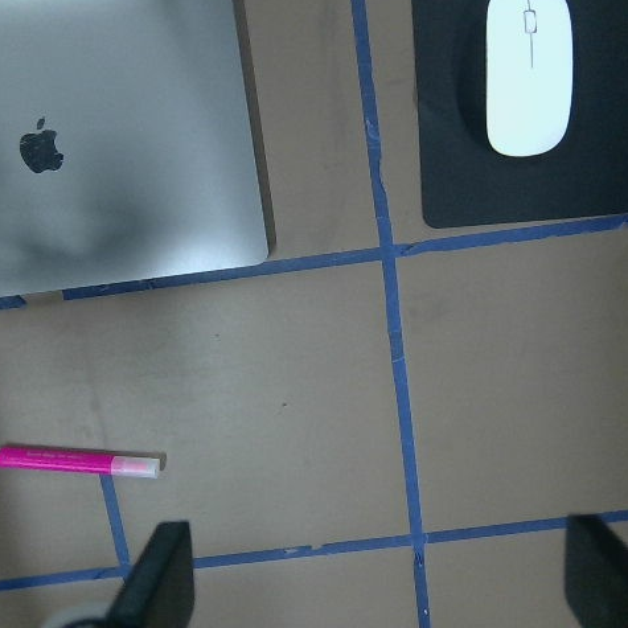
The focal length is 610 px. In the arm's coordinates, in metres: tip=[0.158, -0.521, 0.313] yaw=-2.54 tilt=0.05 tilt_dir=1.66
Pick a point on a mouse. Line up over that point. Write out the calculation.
Mouse: at (528, 25)
Spot straight below the gripper: (356, 329)
Gap right in the picture ≈ 0.117 m
Gap up in the picture ≈ 0.213 m
Picture right, in the arm's axes = (cos(yaw), sin(yaw)) = (cos(-2.54), sin(-2.54)) = (-0.824, -0.566)
Picture up, in the arm's axes = (-sin(yaw), cos(yaw)) = (0.566, -0.824)
Move = gap right · picture right + gap up · picture up = 0.117 · (-0.824, -0.566) + 0.213 · (0.566, -0.824) = (0.024, -0.242) m
New position = tip + move = (0.158, -0.521) + (0.024, -0.242) = (0.182, -0.763) m
Distance to move = √(0.024² + (-0.242)²) = 0.243 m
Already lined up (within 0.02 m)? 0.243 ≥ 0.02, so no
